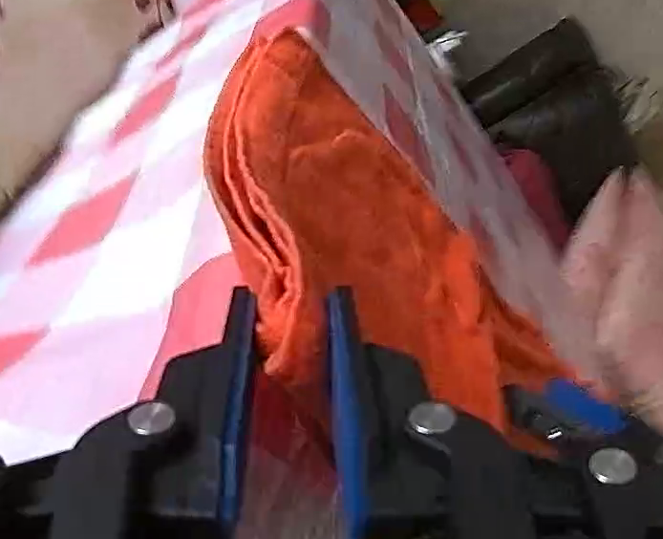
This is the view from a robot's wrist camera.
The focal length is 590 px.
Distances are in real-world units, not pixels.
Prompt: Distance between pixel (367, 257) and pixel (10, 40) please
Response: 339 millimetres

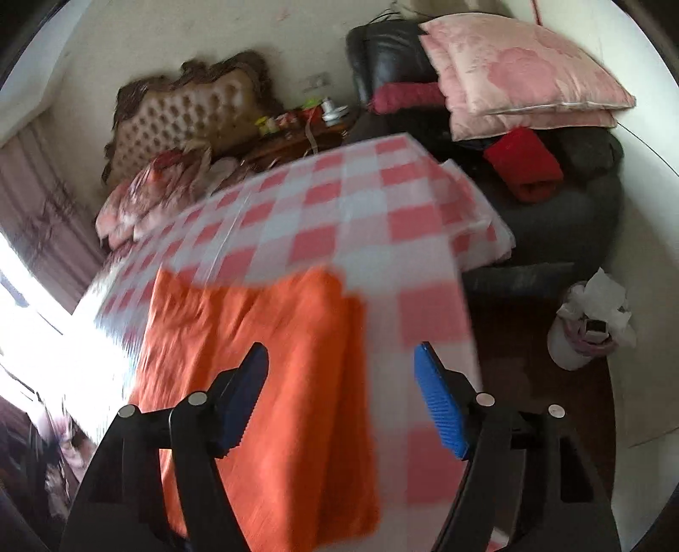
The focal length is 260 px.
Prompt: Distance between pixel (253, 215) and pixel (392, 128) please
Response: 582 millimetres

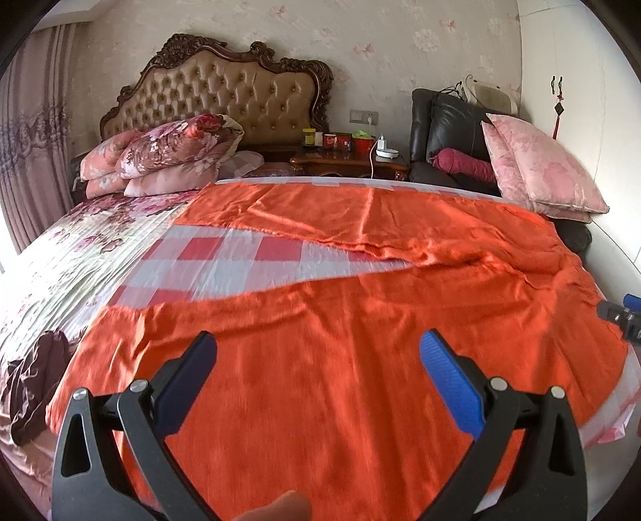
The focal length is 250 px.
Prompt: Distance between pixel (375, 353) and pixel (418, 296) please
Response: 84 millimetres

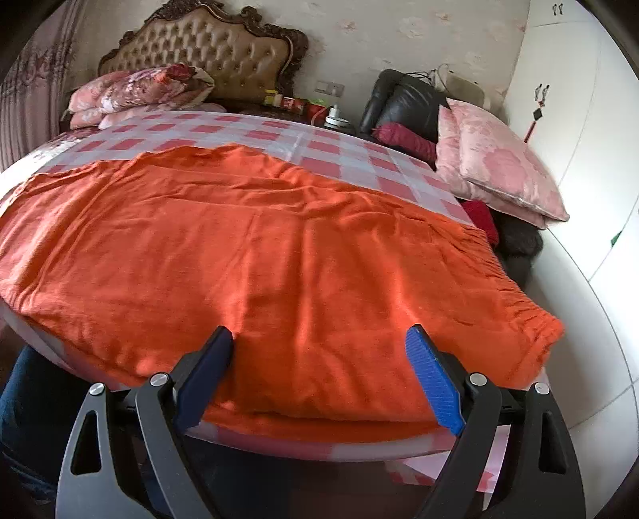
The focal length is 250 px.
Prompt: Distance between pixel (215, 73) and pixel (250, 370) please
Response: 1836 millimetres

